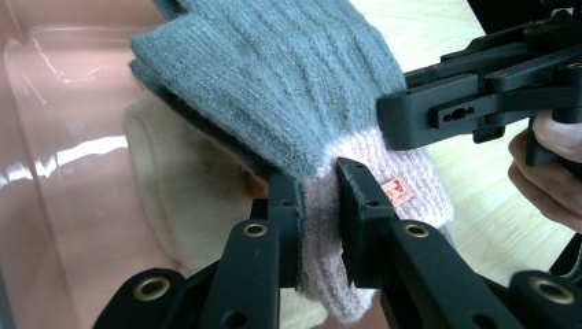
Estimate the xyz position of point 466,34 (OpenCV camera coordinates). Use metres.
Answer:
(0.313, -0.233, 0.529)

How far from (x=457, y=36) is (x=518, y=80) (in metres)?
0.48

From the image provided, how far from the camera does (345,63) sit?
12.9 cm

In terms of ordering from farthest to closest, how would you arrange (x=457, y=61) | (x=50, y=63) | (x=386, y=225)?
(x=50, y=63) → (x=457, y=61) → (x=386, y=225)

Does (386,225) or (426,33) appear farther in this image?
(426,33)

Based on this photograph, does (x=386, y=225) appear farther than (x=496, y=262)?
No

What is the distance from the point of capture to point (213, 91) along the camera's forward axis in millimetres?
83

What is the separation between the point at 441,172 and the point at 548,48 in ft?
0.74

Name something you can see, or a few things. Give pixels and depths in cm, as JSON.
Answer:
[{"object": "small orange tag", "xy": [398, 192], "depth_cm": 12.0}, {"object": "cream glove", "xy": [179, 199], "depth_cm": 19.5}]

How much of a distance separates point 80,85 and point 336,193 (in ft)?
0.62

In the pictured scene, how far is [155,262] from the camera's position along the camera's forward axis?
178mm

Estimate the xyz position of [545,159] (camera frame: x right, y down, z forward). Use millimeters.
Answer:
(124, -2, 144)

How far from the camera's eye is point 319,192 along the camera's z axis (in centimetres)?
8.6

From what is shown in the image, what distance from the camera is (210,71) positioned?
8.5 cm

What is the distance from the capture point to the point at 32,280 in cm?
14.9

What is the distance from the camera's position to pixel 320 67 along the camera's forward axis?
121 millimetres

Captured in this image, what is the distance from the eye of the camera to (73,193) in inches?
6.62

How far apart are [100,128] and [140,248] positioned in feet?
0.26
